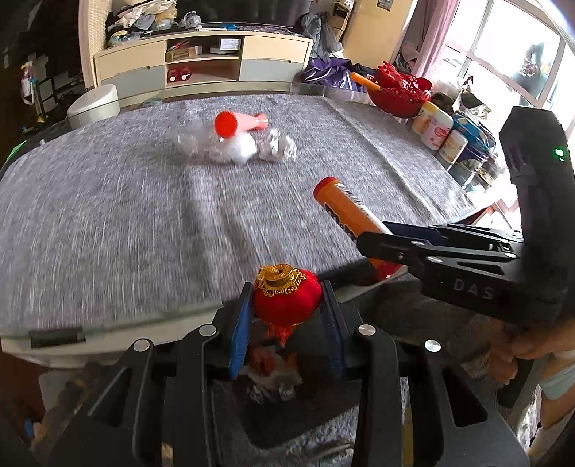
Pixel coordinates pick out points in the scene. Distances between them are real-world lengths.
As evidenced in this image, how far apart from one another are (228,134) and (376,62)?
1.930m

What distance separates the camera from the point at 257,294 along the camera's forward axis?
10.7cm

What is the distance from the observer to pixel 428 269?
0.281ft

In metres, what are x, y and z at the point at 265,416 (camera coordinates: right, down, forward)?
(-0.048, 0.398, 0.367)

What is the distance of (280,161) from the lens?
0.931ft

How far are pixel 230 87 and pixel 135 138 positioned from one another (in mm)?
1324

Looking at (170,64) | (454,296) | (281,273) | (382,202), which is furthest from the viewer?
(170,64)

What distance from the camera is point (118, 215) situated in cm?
18.9

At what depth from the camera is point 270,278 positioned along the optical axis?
107 mm

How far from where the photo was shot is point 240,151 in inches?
9.70

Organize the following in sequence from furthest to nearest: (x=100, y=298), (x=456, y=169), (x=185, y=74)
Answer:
1. (x=185, y=74)
2. (x=456, y=169)
3. (x=100, y=298)

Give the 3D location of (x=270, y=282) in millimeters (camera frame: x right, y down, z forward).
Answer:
(-8, 24, 106)

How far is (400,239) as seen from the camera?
0.422 ft

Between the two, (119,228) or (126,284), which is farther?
(119,228)

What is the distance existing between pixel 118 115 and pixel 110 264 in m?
0.339

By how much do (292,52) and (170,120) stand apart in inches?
54.71

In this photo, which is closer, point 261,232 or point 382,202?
point 261,232

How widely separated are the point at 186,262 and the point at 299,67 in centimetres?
166.2

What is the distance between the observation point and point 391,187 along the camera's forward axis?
0.303 metres

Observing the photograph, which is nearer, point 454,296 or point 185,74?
point 454,296

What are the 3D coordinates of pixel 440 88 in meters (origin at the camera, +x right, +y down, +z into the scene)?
(0.532, -0.501, 0.518)

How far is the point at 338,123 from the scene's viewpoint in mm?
395

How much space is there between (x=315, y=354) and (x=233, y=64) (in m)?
1.722
